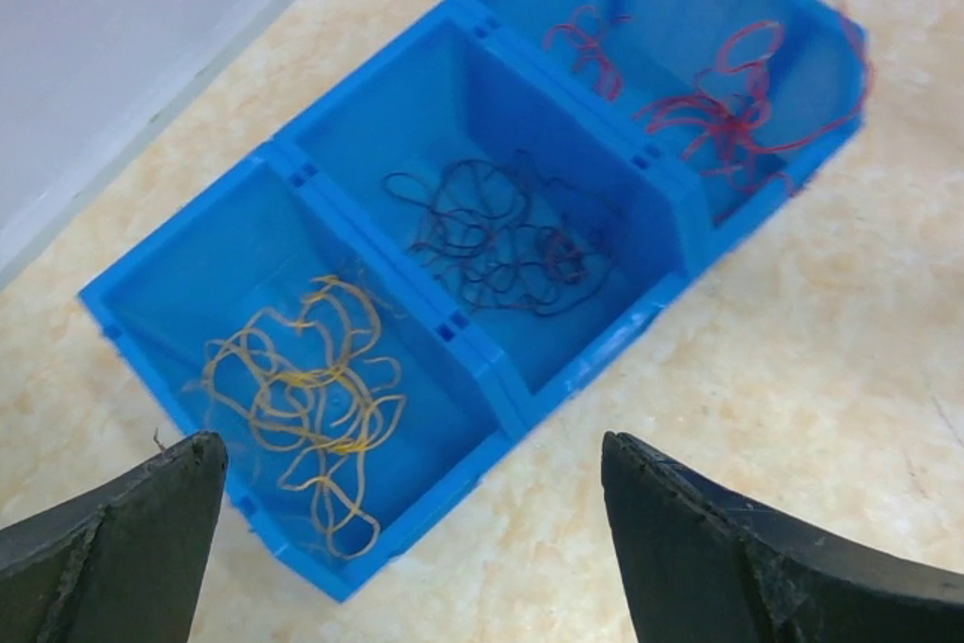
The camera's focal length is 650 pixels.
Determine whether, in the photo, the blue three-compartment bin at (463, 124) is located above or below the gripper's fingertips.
above
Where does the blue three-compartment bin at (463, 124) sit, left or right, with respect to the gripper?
right
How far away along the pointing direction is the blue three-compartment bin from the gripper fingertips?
38.5cm
